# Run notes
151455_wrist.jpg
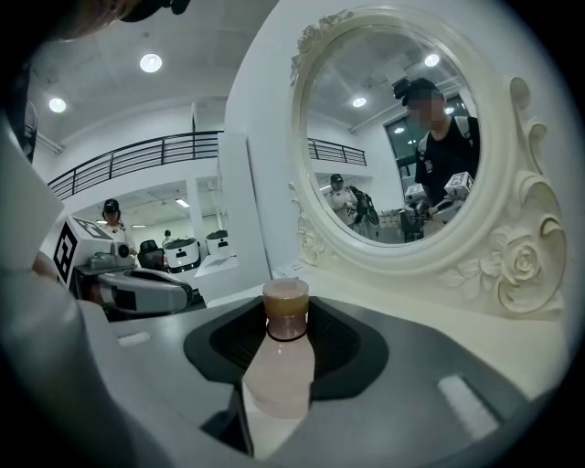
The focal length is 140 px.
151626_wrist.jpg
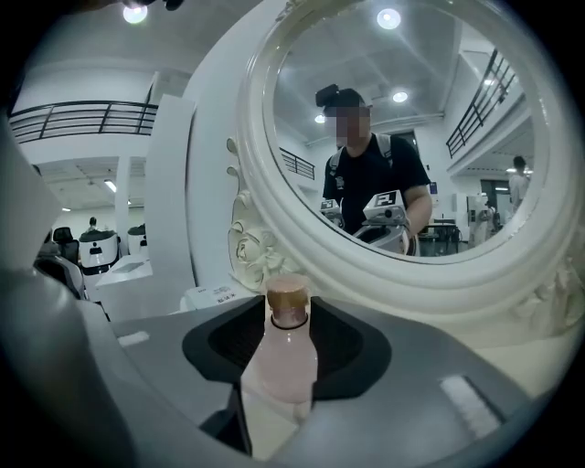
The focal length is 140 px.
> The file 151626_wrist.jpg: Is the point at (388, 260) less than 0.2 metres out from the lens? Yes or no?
yes
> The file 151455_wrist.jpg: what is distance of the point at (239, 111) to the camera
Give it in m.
around 1.25 metres
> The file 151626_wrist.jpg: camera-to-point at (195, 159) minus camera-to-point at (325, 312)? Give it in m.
around 0.52 metres
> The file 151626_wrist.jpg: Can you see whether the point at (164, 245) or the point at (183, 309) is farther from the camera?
the point at (164, 245)
